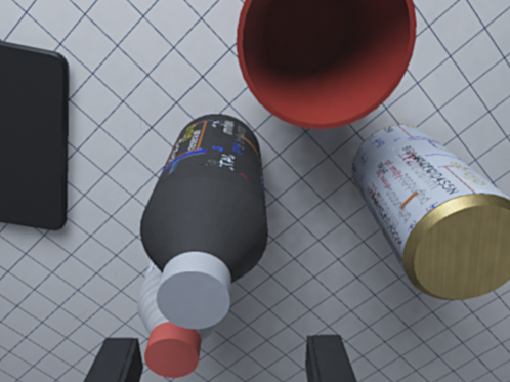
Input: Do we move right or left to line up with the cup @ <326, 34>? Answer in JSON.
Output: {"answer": "right"}
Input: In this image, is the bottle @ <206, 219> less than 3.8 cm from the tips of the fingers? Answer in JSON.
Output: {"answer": false}
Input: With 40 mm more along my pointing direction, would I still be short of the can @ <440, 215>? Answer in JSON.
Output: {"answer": true}
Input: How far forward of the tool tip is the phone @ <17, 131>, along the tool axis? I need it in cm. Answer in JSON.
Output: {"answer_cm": 19.0}
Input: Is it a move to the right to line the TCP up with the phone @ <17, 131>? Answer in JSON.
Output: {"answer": false}
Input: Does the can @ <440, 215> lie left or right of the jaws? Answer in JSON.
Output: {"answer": "right"}
